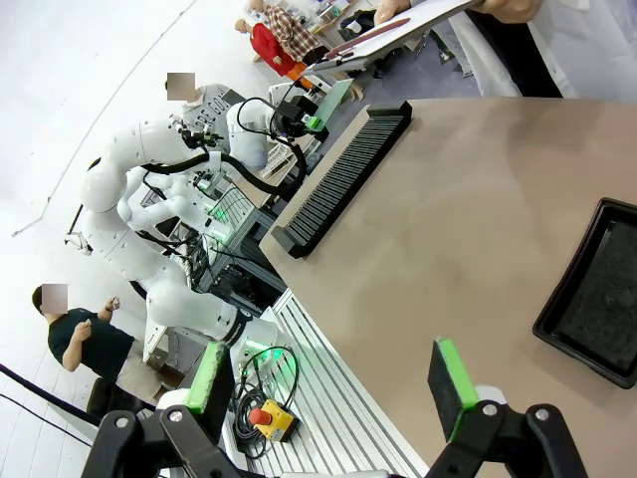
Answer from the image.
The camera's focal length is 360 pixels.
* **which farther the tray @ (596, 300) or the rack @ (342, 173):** the rack
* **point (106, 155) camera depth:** 670 mm
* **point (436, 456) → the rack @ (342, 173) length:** 718 mm
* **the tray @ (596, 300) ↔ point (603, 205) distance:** 116 mm
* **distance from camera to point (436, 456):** 353 mm
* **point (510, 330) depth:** 381 mm
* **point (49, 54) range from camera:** 3381 mm
